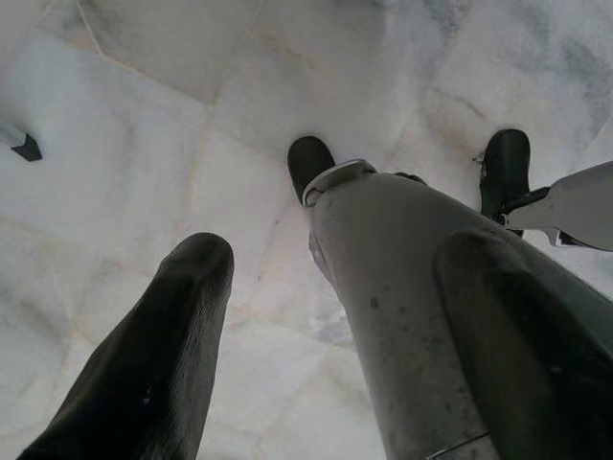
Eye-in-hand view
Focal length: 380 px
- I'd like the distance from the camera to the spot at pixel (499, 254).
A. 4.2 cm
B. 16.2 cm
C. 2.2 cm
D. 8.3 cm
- D
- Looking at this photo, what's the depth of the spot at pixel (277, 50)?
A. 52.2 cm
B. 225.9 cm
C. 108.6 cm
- A
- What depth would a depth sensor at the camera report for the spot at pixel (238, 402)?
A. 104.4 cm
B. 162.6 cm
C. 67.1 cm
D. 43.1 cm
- C
